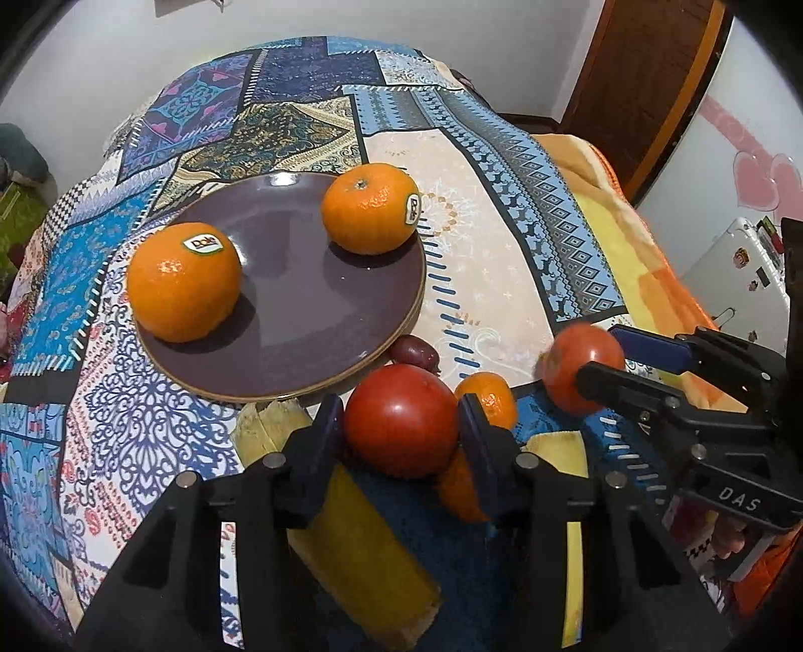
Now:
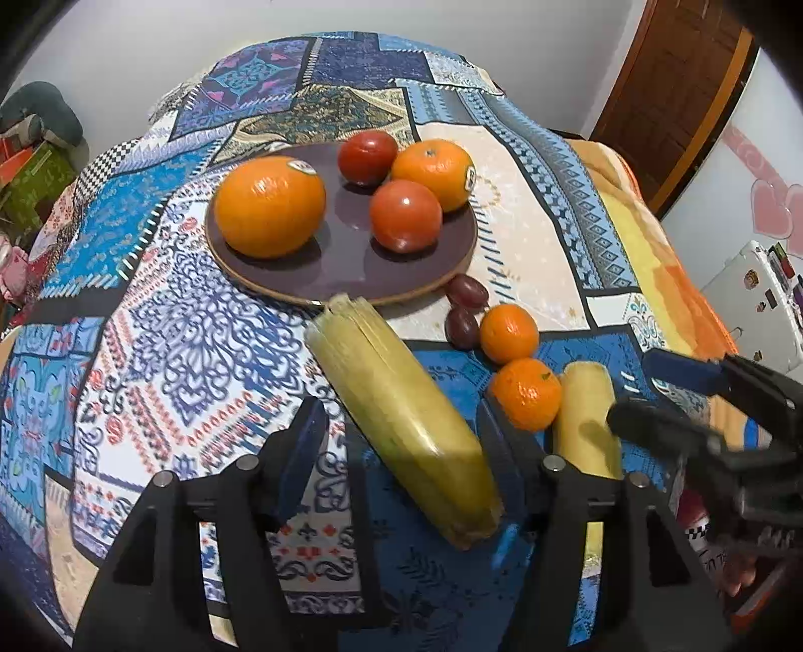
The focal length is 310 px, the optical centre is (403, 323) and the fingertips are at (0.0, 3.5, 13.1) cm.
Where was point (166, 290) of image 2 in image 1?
[113, 374]
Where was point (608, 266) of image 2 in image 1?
[587, 286]
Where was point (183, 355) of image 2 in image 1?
[132, 453]
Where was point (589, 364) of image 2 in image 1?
[557, 435]
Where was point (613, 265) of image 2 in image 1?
[593, 283]
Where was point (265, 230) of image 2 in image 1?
[176, 322]
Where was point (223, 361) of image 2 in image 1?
[167, 459]
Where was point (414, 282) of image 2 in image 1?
[348, 356]
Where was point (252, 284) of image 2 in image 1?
[175, 378]
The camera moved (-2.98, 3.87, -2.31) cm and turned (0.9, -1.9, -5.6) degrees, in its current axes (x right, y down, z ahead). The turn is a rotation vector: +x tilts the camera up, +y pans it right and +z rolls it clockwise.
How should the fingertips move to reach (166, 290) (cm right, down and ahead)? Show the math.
In image 1: (113, 374)
Lens distortion: too large to triangulate
Estimated depth ≈ 16.0 cm
Right of the camera ≈ -15.7 cm
Down from the camera ≈ -2.2 cm
From the fingertips = (right, down, depth) - fingertips = (-15.7, -2.2, 16.0) - (0.0, 3.5, 13.1) = (-15.7, -5.7, 2.9) cm
If I closed now, would that point be between the fingertips? no
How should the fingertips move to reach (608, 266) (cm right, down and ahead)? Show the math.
In image 1: (587, 286)
Lens distortion: too large to triangulate
Estimated depth ≈ 22.1 cm
Right of the camera ≈ 17.7 cm
Down from the camera ≈ -4.9 cm
From the fingertips = (right, down, depth) - fingertips = (17.7, -4.9, 22.1) - (0.0, 3.5, 13.1) = (17.7, -8.4, 9.0) cm
If I closed now, would that point be between the fingertips? no
